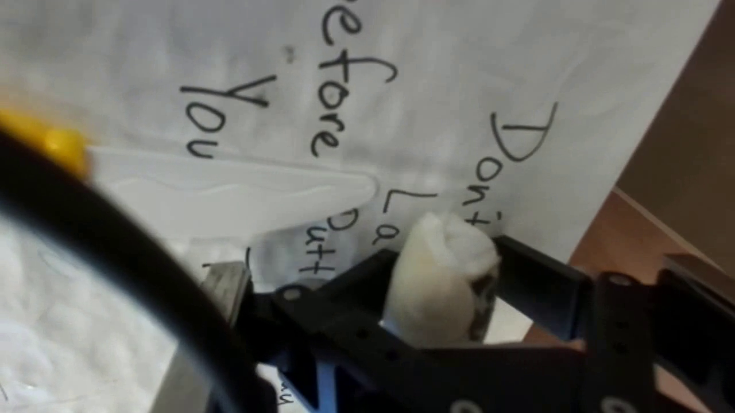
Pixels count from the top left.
Q: Camera-to-whitish flat blade at pixel (240, 186) range? Give it in mm.
A: Approximately 119 millimeters
Q: Quick check: how far is the whitish flat blade at pixel (240, 186) from the spot at (135, 147)? Give it in mm.
A: Approximately 28 millimeters
Q: How far does the spot at (491, 109) sit from the spot at (153, 138)? Give it in mm.
A: Approximately 92 millimeters
Q: How much distance separates the camera from the spot at (135, 147)? Give it in mm.
A: Approximately 107 millimeters
Q: Along the viewing direction, how far away is the spot at (456, 18)? Give it in mm.
A: Approximately 105 millimeters
Q: Give the depth of the spot at (121, 82) relative to the camera. Give it in mm.
A: Approximately 98 millimeters
Q: Give me the depth of the spot at (153, 138). Give it in mm.
A: Approximately 107 millimeters
Q: So how far away from us is the spot at (491, 109) in this picture? Give it in mm.
A: Approximately 122 millimeters
